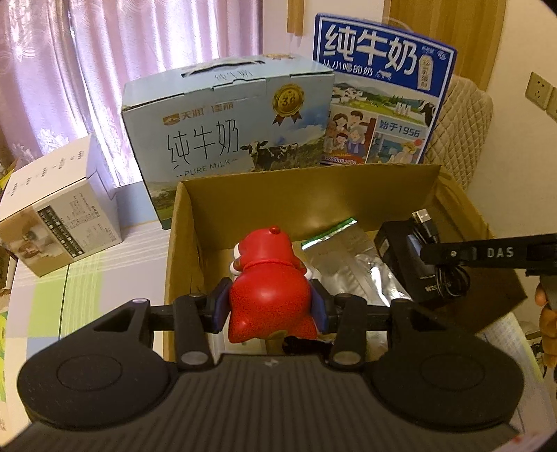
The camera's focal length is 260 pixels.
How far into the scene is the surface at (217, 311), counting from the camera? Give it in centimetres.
The surface at (217, 311) sits about 10 centimetres away.
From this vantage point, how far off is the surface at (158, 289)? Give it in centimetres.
31 centimetres from the camera.
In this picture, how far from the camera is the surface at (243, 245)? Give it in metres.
It's roughly 0.16 metres from the lens.
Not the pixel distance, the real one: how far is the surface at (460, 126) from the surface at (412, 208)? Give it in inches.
About 17 inches.
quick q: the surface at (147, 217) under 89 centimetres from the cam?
Yes.
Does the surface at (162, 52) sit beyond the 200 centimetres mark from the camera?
No.
